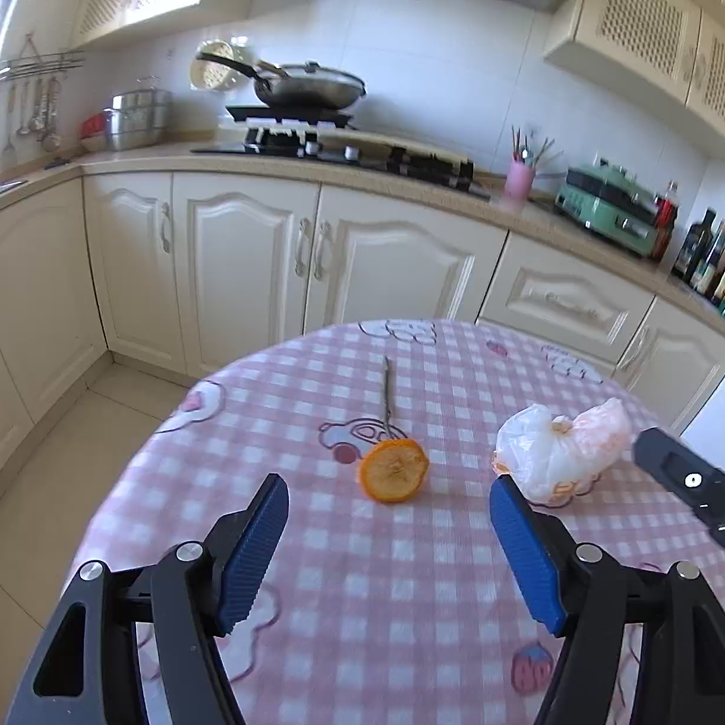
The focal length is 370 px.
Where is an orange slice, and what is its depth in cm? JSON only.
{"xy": [393, 470], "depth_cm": 20.8}
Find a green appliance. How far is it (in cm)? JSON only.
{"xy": [601, 196], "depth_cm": 72.2}
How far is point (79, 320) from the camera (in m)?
0.904
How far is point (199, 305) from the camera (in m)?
0.927
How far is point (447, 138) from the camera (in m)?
1.027
